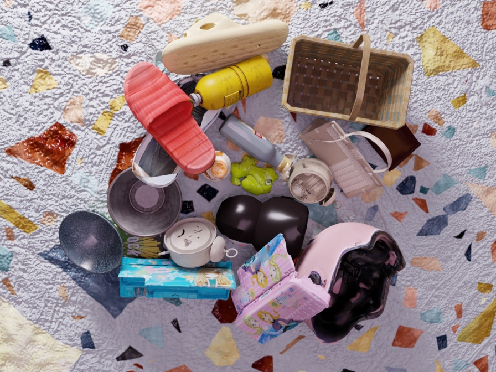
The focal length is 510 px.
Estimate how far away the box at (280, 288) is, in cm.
97.3
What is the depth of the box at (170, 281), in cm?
102.3
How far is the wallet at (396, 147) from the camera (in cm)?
110.8
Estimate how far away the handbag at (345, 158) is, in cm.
100.4
